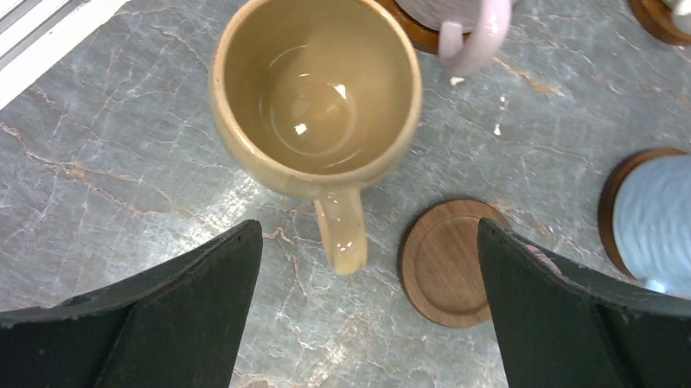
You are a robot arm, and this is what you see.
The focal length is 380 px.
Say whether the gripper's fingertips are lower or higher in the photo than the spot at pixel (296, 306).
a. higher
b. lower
a

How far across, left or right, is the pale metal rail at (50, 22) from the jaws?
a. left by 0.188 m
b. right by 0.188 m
a

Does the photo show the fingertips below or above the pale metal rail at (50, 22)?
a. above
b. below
b

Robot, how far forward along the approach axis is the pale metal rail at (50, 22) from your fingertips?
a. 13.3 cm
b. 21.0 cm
a

